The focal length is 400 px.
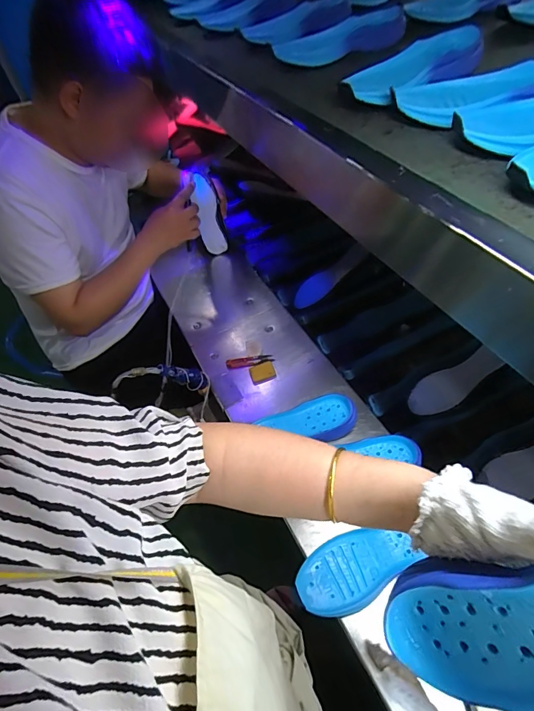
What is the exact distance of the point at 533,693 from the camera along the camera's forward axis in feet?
0.716

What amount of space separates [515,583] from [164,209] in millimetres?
863

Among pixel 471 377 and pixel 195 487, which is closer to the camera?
pixel 195 487

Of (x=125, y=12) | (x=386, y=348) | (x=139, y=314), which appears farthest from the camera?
(x=139, y=314)

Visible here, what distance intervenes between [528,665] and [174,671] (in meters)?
0.203

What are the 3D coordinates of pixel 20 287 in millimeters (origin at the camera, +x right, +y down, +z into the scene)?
(-511, -137, 835)

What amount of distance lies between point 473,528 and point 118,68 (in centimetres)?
95.7

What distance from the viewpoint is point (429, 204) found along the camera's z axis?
420 millimetres

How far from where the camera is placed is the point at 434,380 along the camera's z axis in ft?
2.654

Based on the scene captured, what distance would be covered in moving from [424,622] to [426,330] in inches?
29.41

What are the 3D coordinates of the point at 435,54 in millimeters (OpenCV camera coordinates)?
(250, -444, 620)

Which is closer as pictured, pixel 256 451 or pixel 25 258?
pixel 256 451

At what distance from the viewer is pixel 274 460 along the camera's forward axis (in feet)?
1.066

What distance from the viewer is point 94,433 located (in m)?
0.260

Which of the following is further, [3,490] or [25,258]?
[25,258]

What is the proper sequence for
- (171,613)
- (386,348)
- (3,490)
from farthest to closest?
1. (386,348)
2. (171,613)
3. (3,490)

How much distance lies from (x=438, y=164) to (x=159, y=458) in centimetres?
46.1

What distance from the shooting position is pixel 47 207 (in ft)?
2.620

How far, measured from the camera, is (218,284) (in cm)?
107.4

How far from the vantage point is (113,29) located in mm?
689

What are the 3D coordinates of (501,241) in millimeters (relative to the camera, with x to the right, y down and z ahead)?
(210, -101, 368)

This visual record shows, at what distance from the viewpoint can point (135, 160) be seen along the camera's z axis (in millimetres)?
980

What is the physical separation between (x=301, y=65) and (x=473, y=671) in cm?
89.4
